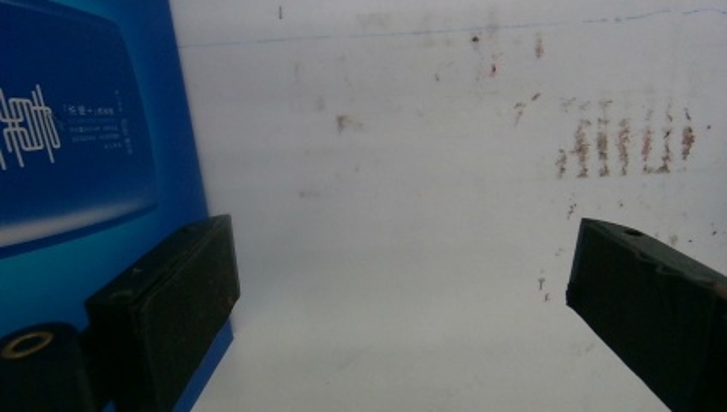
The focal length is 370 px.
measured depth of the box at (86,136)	111 millimeters.
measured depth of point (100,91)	119 millimeters.
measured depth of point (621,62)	184 millimeters.
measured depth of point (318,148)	193 millimeters.
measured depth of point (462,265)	209 millimeters.
